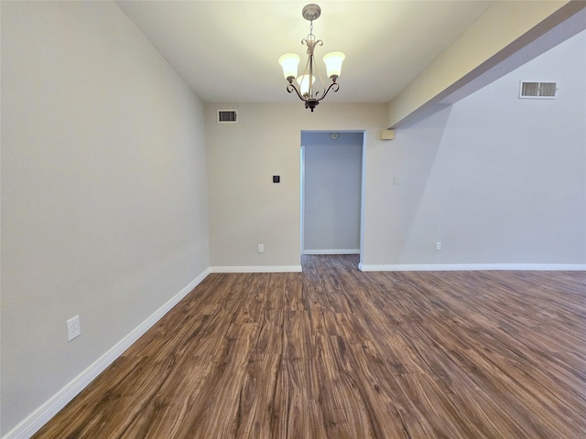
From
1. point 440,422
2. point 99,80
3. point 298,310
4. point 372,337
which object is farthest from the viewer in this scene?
point 298,310

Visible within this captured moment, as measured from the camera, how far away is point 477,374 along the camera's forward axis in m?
1.50

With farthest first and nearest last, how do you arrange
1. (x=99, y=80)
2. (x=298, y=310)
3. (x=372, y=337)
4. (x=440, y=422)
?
1. (x=298, y=310)
2. (x=372, y=337)
3. (x=99, y=80)
4. (x=440, y=422)

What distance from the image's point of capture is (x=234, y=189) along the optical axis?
11.5ft

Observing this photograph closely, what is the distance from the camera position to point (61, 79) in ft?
4.07

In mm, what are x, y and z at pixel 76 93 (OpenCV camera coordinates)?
(-1296, -753, 1327)

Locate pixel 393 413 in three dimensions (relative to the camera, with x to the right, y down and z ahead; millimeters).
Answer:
(551, 1068, 1218)

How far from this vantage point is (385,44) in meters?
2.05

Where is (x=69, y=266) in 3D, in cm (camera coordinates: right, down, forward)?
(-129, 27, 128)

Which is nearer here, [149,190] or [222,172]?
[149,190]

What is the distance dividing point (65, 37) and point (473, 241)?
5.04 m

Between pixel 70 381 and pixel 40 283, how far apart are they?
0.65 m

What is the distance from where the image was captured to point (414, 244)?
363cm

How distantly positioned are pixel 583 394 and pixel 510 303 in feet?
4.49

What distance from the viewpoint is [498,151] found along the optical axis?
3.48 metres

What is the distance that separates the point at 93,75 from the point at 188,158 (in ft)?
4.58

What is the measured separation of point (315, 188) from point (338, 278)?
1999 millimetres

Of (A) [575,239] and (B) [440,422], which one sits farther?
(A) [575,239]

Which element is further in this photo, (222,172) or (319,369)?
(222,172)

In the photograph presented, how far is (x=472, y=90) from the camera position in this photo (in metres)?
2.45

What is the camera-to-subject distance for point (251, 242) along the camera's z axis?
360 cm

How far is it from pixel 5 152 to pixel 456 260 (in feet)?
16.0

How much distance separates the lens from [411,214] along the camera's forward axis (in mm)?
3592
